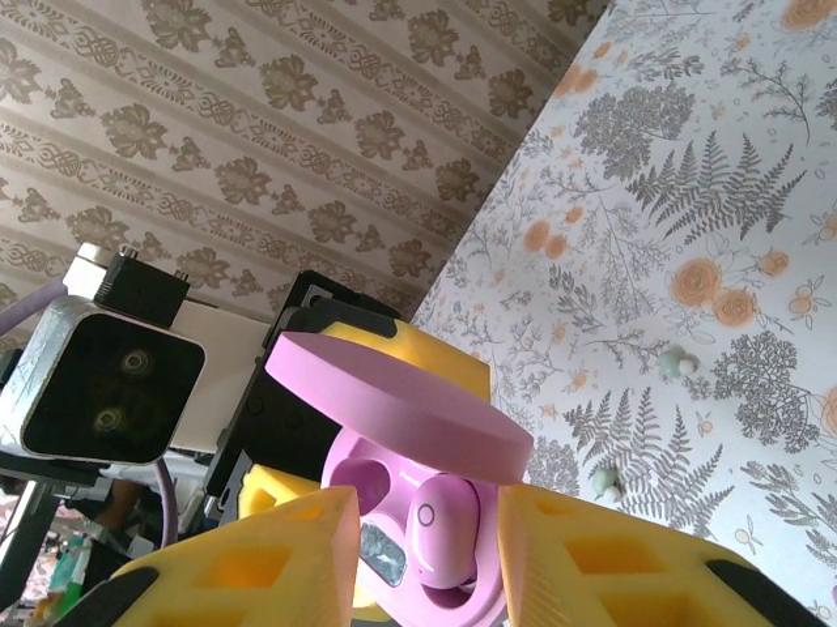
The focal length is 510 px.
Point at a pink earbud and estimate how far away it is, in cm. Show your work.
Location: (442, 519)
Edges: (406, 529), (477, 534)
Size in the image = √((477 - 406)² + (534 - 529)²) = 71 px
Physical size ≈ 1.4 cm
Distance = focal length · physical size / size in the image = 510 · 1.4 / 71 = 10.1 cm
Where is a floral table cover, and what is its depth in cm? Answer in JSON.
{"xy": [661, 212], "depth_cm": 46.0}
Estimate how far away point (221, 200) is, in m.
0.689
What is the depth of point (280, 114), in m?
0.656
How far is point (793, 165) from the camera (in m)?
0.374
